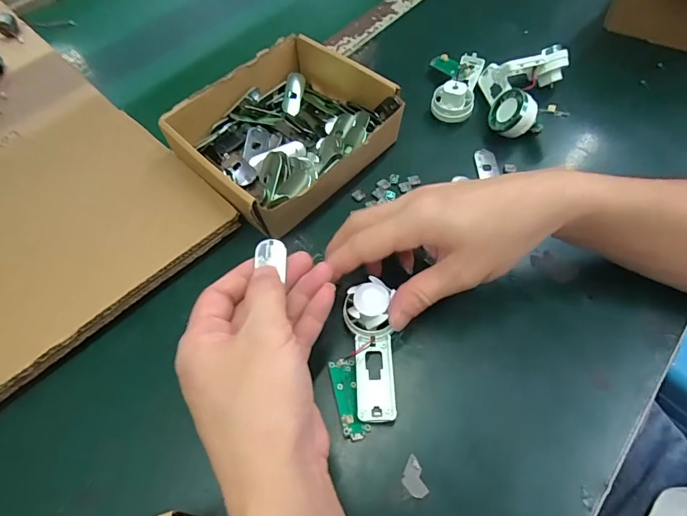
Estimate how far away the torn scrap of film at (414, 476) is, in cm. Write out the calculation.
Edges: (409, 455), (424, 497)
Real size ~ 2.7 cm
Apparent size = sqrt((424 - 409)**2 + (497 - 455)**2) = 45 px
Focal length ~ 420 px
Distance = focal length * real size / apparent size = 420 * 2.7 / 45 = 25.2 cm
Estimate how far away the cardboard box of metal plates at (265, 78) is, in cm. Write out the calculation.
Edges: (216, 192), (368, 68)
Real size ~ 17.4 cm
Apparent size = sqrt((368 - 216)**2 + (192 - 68)**2) = 196 px
Distance = focal length * real size / apparent size = 420 * 17.4 / 196 = 37.3 cm
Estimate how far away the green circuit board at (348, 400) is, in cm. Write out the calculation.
Edges: (339, 359), (358, 440)
Real size ~ 5.4 cm
Apparent size = sqrt((358 - 339)**2 + (440 - 359)**2) = 83 px
Distance = focal length * real size / apparent size = 420 * 5.4 / 83 = 27.3 cm
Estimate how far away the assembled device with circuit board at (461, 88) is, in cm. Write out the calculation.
Edges: (465, 53), (464, 121)
Real size ~ 6.8 cm
Apparent size = sqrt((465 - 464)**2 + (121 - 53)**2) = 68 px
Distance = focal length * real size / apparent size = 420 * 6.8 / 68 = 42.0 cm
